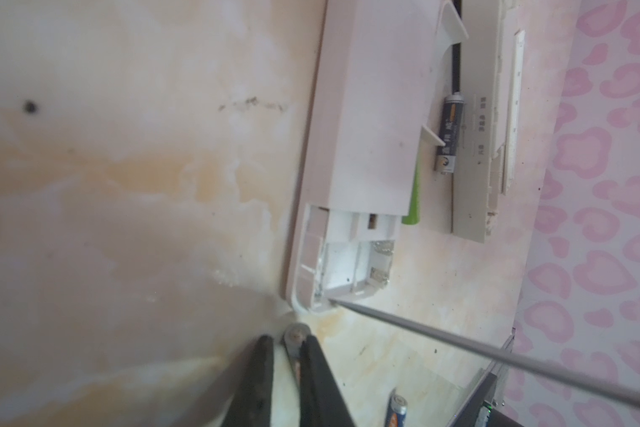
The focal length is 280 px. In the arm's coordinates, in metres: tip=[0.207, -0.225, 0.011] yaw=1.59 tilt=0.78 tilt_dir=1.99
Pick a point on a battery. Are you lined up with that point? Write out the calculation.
Battery: pixel (454, 100)
Where the gripper would land if lowered straight down: (269, 343)
Offset right in the image ~ 0.132 m
Offset up in the image ~ 0.084 m
Image right, in the arm's axes = (cos(yaw), sin(yaw)) = (cos(1.59), sin(1.59)) = (-0.019, 1.000)
Image up, in the arm's axes = (-sin(yaw), cos(yaw)) = (-1.000, -0.019)
Move = offset right * image right + offset up * image up = 0.132 * (-0.019, 1.000) + 0.084 * (-1.000, -0.019) = (-0.087, 0.130) m
Target = tip + move = (0.207, -0.225) + (-0.087, 0.130) = (0.120, -0.095) m
Length of the move = sqrt((-0.087)**2 + 0.130**2) = 0.156 m
Lined up (within 0.02 m)? 0.156 >= 0.02, so no
